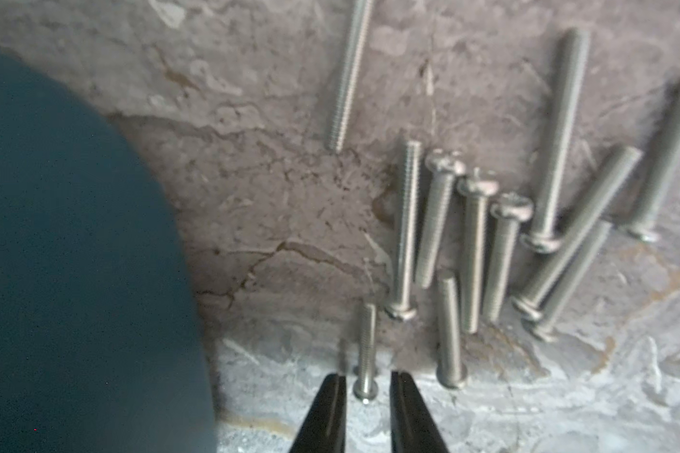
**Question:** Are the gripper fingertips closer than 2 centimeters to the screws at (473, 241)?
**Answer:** no

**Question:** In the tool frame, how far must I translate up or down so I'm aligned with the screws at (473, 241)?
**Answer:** 4.5 centimeters up

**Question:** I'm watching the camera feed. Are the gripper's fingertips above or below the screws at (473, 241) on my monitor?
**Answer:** below

